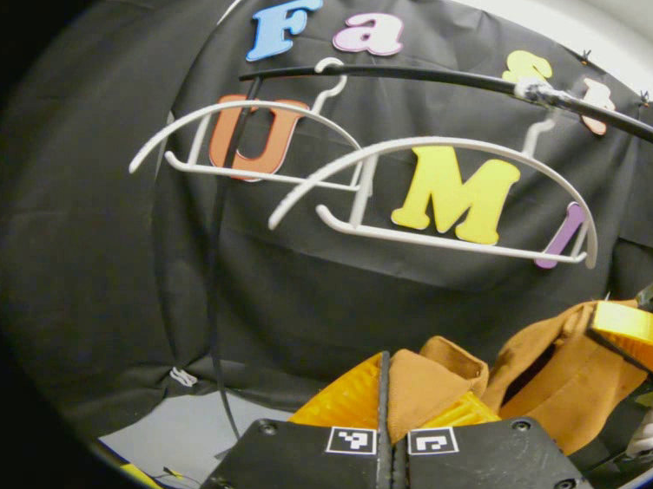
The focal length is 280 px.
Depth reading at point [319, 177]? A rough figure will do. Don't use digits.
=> Sixteen centimetres.
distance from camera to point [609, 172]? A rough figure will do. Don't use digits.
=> Fifty-five centimetres.
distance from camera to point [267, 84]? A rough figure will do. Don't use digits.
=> Seventy-two centimetres.
